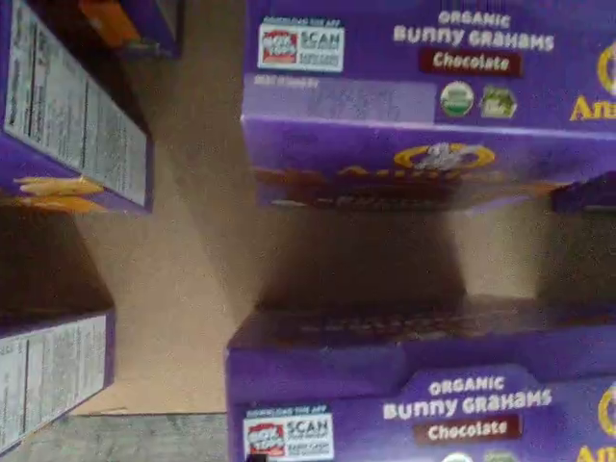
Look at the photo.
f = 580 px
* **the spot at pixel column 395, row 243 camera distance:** 0.373 meters
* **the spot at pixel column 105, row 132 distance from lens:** 0.264 meters
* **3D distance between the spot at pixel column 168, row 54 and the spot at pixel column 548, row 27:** 0.251 meters
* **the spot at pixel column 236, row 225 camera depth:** 0.367 meters
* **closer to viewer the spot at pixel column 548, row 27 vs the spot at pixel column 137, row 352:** the spot at pixel column 548, row 27
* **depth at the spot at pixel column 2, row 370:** 0.210 meters
